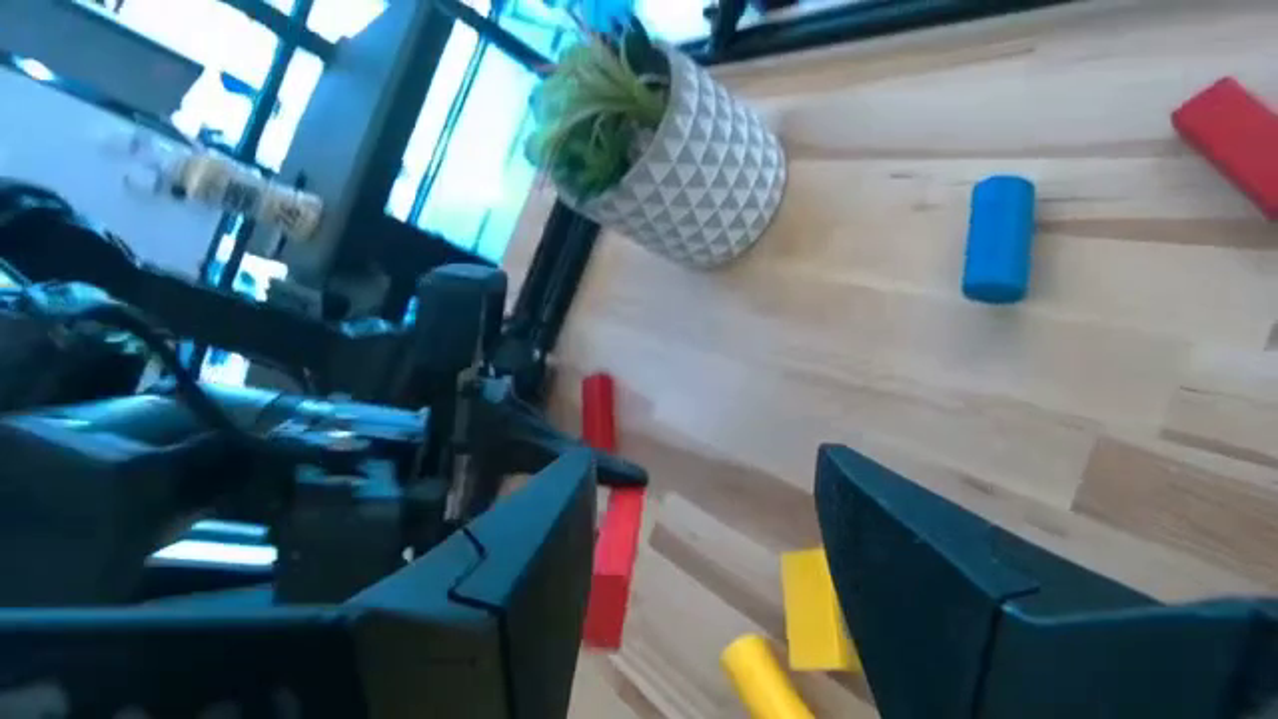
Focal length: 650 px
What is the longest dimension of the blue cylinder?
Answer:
6.8 centimeters
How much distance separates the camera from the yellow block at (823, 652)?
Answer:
34.1 centimeters
